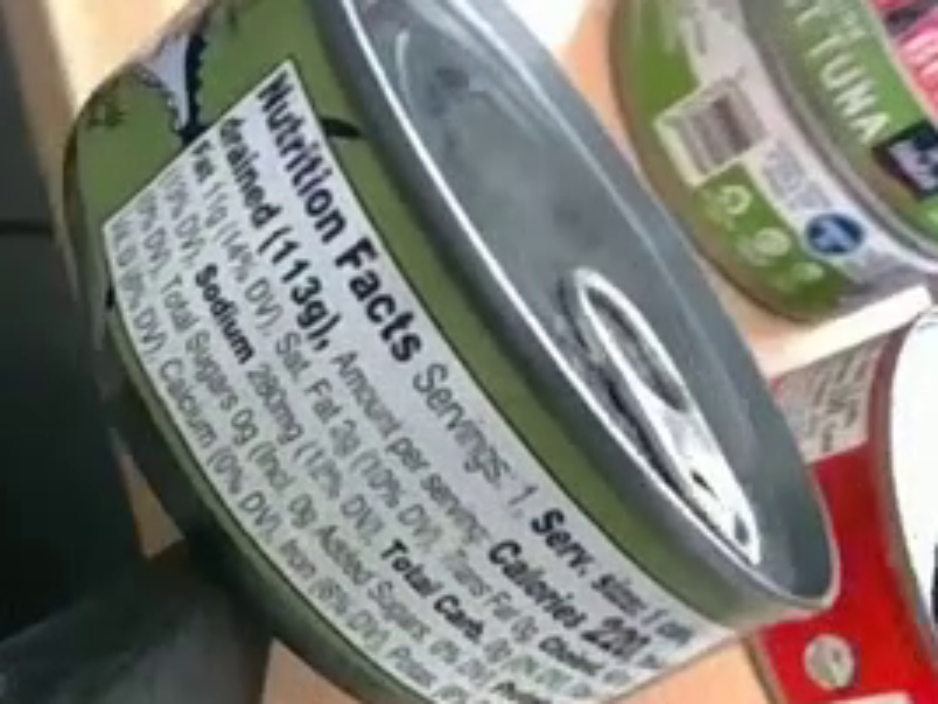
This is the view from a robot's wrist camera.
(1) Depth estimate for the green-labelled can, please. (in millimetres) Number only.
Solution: 84
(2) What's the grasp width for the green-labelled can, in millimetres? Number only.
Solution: 69
